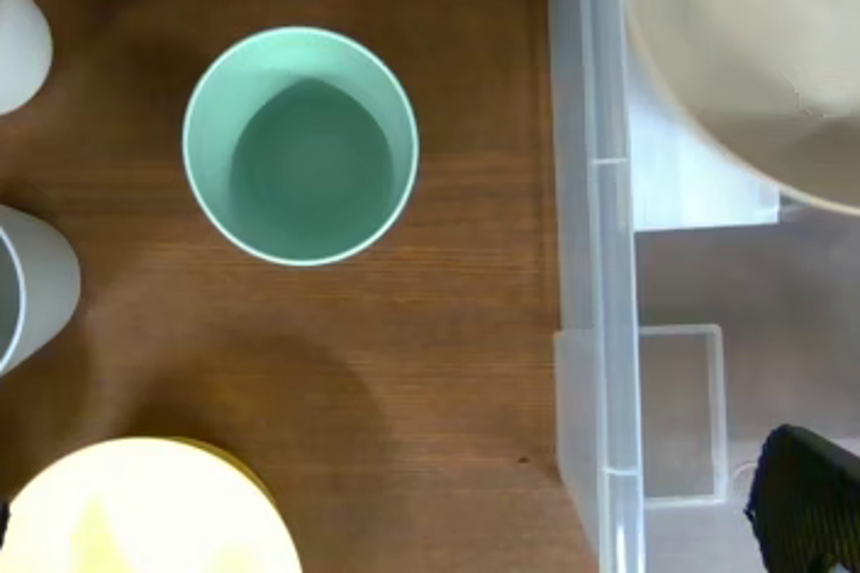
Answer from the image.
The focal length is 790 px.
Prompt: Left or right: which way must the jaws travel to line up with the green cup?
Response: Left.

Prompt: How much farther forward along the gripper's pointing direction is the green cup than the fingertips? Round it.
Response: 10 inches.

